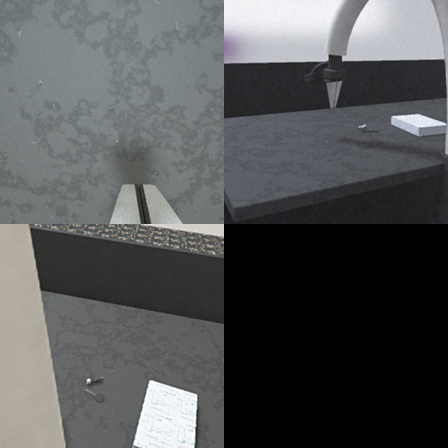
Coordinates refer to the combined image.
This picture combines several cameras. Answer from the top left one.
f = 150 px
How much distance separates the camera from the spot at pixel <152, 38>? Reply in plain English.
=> The spot at pixel <152, 38> appears at a camera distance of 16.0 centimeters.
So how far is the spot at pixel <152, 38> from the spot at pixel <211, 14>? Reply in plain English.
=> The spot at pixel <211, 14> lies at a distance from the spot at pixel <152, 38> of about 6.2 centimeters.
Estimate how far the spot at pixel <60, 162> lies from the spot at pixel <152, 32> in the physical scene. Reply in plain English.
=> Straight-line distance, the spot at pixel <152, 32> to the spot at pixel <60, 162>: 18.8 centimeters.
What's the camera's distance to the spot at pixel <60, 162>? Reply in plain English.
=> From the lens, the spot at pixel <60, 162> is about 20.1 centimeters away.
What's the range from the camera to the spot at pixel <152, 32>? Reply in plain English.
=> Seen from the camera, the spot at pixel <152, 32> lies at a depth of 15.8 centimeters.
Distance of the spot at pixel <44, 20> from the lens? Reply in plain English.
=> Relative to the camera, the spot at pixel <44, 20> sits at a depth of 16.0 centimeters.
